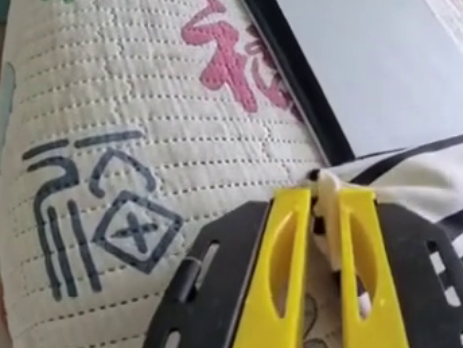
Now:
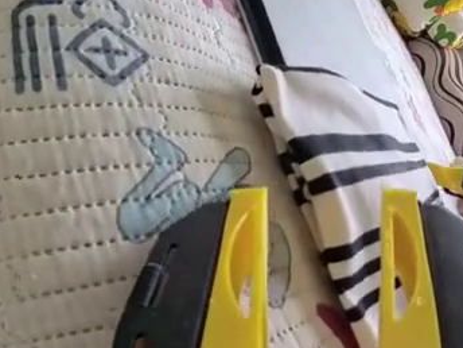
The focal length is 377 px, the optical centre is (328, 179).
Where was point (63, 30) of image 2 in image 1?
[86, 217]
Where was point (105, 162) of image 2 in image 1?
out of view
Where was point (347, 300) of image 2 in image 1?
out of view
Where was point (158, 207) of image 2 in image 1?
out of view
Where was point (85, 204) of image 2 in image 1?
out of view
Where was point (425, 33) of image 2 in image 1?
out of view
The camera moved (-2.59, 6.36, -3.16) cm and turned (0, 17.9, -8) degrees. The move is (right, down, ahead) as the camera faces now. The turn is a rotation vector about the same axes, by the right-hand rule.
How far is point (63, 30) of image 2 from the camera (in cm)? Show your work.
Match in image 1: (86, 217)
Lens distortion: too large to triangulate
Estimated depth ≈ 13.3 cm
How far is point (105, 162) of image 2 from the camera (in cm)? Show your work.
Match in image 1: out of view, so can't triangulate
Estimated depth ≈ 12.9 cm
